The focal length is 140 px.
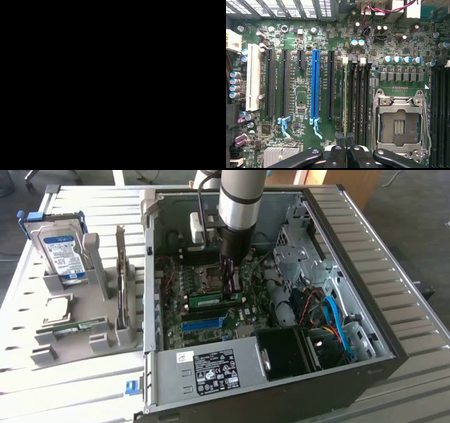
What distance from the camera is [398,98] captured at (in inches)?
7.32

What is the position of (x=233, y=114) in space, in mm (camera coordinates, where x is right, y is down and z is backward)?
(-132, 36, -173)

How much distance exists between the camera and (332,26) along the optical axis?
18.9 cm

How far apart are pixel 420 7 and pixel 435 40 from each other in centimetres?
5.8

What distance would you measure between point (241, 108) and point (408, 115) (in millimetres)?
225

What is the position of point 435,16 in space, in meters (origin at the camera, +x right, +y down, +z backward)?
(0.135, -0.095, -0.188)

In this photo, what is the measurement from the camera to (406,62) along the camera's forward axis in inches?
7.17

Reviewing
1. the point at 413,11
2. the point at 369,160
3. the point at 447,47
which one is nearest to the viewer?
the point at 369,160

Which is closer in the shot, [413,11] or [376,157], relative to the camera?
[376,157]

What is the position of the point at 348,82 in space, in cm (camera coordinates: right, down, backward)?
(1.4, -0.4, -18.8)

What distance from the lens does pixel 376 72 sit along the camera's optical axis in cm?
18.9

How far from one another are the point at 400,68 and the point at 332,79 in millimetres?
94

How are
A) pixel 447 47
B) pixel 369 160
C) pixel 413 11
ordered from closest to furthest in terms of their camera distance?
pixel 369 160, pixel 413 11, pixel 447 47

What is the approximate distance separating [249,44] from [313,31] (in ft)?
0.272

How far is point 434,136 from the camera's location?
0.614ft

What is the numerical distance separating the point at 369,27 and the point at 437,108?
14.5 centimetres

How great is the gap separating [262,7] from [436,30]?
9.09 inches

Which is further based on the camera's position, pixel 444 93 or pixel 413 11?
pixel 444 93

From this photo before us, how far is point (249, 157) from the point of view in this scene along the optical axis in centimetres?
18.6

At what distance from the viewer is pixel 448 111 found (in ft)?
0.615

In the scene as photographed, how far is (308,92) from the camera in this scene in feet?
0.617

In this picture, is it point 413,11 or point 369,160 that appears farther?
point 413,11

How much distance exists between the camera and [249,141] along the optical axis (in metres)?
0.186
